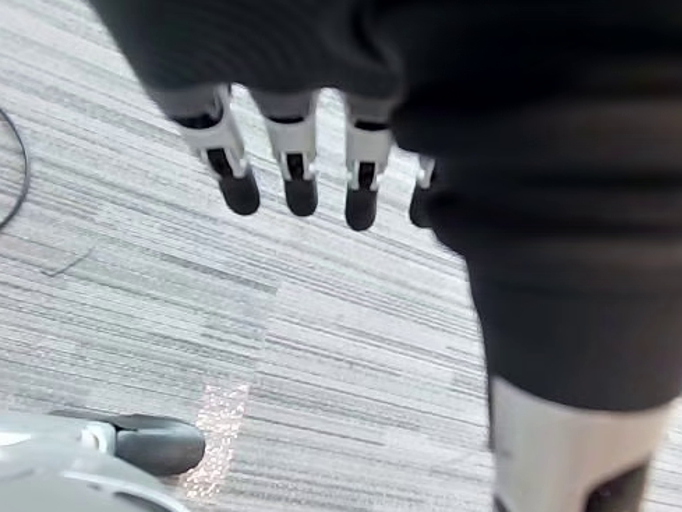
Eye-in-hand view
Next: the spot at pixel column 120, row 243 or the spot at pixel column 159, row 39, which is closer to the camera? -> spot at pixel column 159, row 39
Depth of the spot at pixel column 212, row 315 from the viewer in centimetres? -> 54.7
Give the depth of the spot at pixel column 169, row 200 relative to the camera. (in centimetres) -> 56.6
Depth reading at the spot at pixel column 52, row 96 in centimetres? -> 55.3
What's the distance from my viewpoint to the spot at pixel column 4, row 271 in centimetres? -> 48.7
